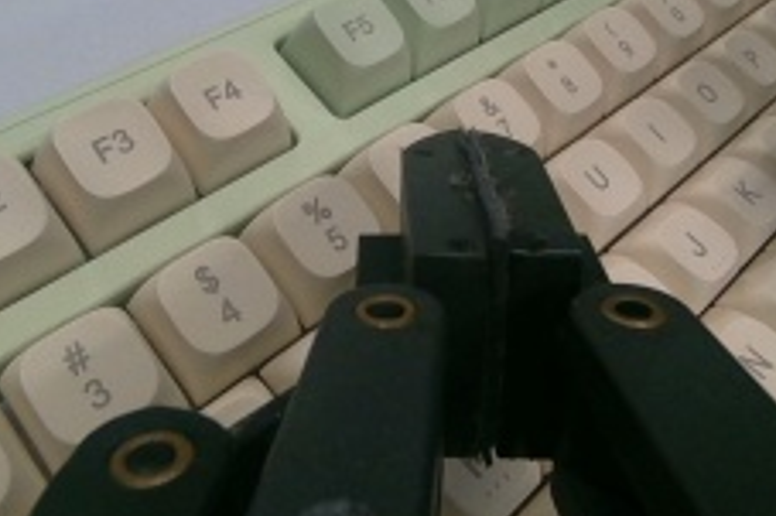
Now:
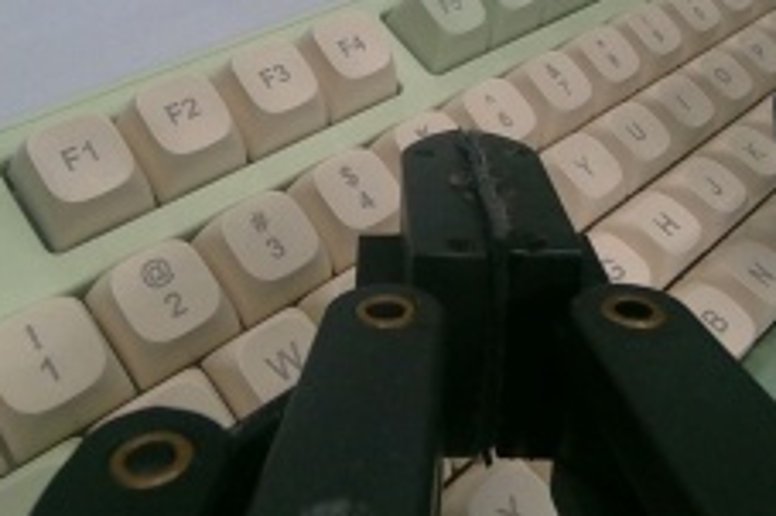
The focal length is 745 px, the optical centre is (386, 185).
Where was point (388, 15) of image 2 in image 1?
[282, 42]
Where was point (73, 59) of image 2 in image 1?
out of view
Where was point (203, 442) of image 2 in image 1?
on the gripper
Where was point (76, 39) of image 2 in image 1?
out of view
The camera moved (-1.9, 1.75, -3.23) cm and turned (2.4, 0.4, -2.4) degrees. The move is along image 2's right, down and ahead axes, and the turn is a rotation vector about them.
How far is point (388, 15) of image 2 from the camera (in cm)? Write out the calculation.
Same point in image 1: (282, 42)
Lens distortion: small
With the camera's turn undone = (282, 42) rotated by (-2.4, -0.4, 2.4) degrees = (283, 70)
Disparity in x = 283 - 388 = -105 px
Pixels from centre = 283 - 386 = -103 px
Depth = (focal length * move right - pixels from centre * move ahead) / disparity = (745 * (-1.9) - (-103) * (-3.23)) / (-105) = (-1415.5 - 332.69) / (-105) = -1748.19 / (-105) = 16.6 cm
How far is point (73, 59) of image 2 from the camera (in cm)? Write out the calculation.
Same point in image 1: out of view, so can't triangulate
Estimated depth ≈ 18.1 cm
